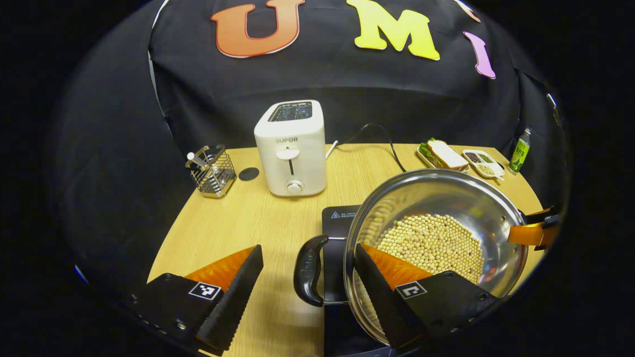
Tell me the distance between the camera and the surface at [336, 213]. Measure in centimetres. Reply in plain English. -> The surface at [336, 213] has a depth from the camera of 24.6cm.
Can you tell how far the surface at [341, 210] is from the camera in centimetres? Reply in plain English. -> The photo places the surface at [341, 210] at a depth of 25.1cm.
Work out how far the surface at [225, 205] is from the camera's viewpoint. Measure in centimetres. Reply in plain English. -> From the lens, the surface at [225, 205] is about 31.1cm away.
